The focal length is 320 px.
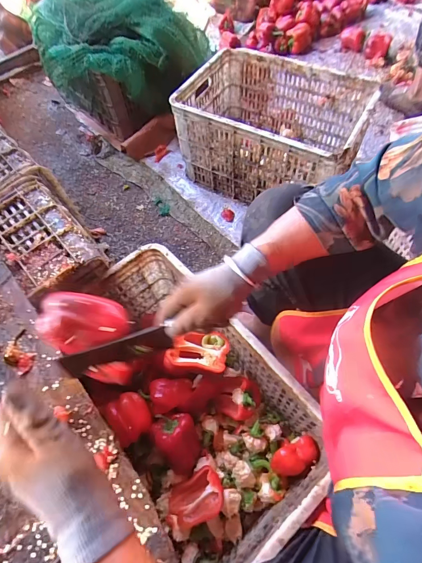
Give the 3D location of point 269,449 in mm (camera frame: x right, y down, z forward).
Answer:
(115, 331, 632)

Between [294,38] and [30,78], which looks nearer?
[294,38]

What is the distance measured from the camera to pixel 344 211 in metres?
0.374

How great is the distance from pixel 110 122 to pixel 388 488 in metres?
1.405

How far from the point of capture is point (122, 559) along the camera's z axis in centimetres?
23.8

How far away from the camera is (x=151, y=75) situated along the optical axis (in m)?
1.107

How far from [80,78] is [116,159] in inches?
11.20

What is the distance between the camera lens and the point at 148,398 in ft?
2.286

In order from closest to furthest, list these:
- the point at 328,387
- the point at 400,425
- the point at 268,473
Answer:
the point at 400,425 → the point at 328,387 → the point at 268,473

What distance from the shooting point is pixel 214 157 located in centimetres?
98.8

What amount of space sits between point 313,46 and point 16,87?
4.663 ft

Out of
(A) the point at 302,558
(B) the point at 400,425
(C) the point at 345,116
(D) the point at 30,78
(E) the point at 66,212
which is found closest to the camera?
(B) the point at 400,425

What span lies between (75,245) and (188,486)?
52.3 cm

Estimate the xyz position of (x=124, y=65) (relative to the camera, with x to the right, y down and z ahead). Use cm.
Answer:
(-28.0, -70.3, 102.9)

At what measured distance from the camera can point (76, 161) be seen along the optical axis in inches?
49.78

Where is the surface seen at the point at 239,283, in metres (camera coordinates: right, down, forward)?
(0.035, 0.002, 0.388)

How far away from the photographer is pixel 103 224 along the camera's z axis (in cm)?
108.2

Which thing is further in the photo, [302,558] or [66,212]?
[66,212]

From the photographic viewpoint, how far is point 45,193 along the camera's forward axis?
70.4 cm

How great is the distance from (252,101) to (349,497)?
1.199 metres

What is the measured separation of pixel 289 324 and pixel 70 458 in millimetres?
388

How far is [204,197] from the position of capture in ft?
3.566

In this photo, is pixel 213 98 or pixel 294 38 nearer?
pixel 213 98
